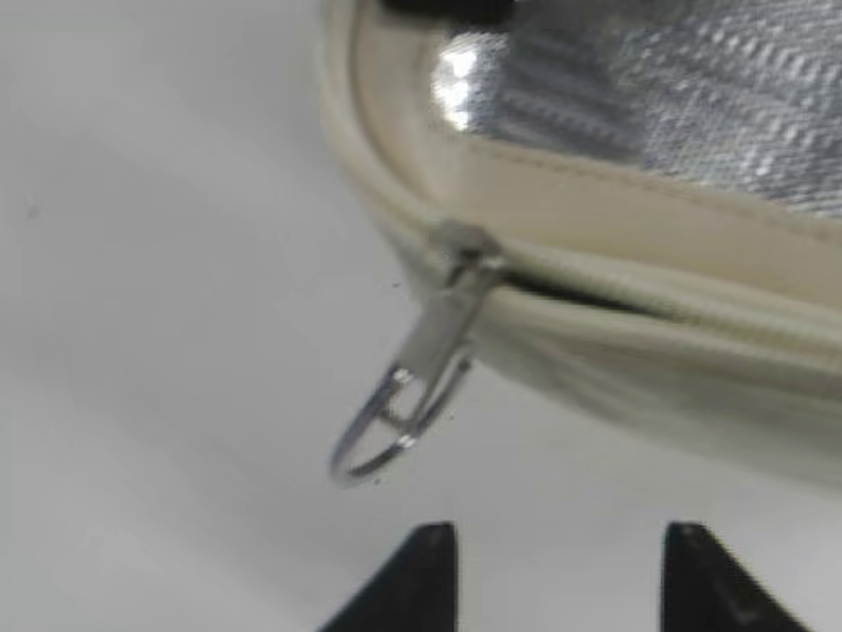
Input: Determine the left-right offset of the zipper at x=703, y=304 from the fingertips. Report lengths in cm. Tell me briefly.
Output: 1.9 cm right, approximately.
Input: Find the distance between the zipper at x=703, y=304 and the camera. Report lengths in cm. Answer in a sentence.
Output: The zipper at x=703, y=304 sits about 10.8 cm away.
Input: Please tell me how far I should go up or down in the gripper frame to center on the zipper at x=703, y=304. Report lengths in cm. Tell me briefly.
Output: Should be 4.3 cm up.
